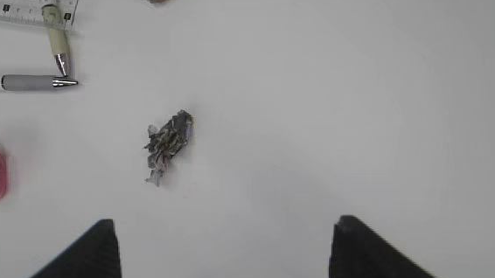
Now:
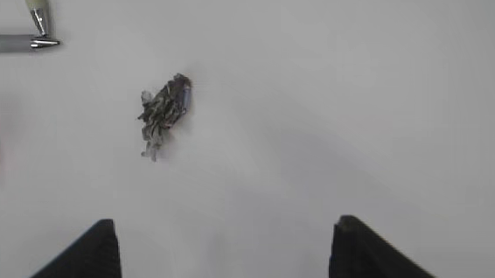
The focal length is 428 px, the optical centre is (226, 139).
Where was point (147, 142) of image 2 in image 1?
[151, 169]
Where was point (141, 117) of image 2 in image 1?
[147, 147]
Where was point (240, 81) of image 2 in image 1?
[236, 118]
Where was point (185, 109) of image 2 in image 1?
[187, 141]
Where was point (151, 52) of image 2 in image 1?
[158, 91]
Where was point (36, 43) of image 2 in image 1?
[57, 82]
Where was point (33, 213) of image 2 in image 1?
[42, 236]
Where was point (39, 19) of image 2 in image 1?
[62, 63]
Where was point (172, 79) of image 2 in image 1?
[176, 114]
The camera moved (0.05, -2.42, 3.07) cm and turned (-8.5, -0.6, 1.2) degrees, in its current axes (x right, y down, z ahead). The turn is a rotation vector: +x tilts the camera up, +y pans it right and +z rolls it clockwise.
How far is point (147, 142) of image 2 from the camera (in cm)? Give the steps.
Match in image 1: (151, 169)
Lens distortion: small
Without the rotation = (151, 169) rotated by (8.5, 0.6, -1.2) degrees = (156, 107)
Shift in y = 107 - 142 = -35 px
Pixels from centre = 107 - 139 = -32 px
Depth = (focal length * move down - pixels from centre * move ahead) / shift = (428 * (-2.42) - (-32) * 3.07) / (-35) = (-1035.76 - (-98.24)) / (-35) = -937.52 / (-35) = 26.8 cm
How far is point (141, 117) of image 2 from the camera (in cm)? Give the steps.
Match in image 1: (147, 147)
Lens distortion: small
Without the rotation = (147, 147) rotated by (8.5, 0.6, -1.2) degrees = (151, 85)
Shift in y = 85 - 117 = -32 px
Pixels from centre = 85 - 139 = -54 px
Depth = (focal length * move down - pixels from centre * move ahead) / shift = (428 * (-2.42) - (-54) * 3.07) / (-32) = (-1035.76 - (-165.78)) / (-32) = -869.98 / (-32) = 27.2 cm
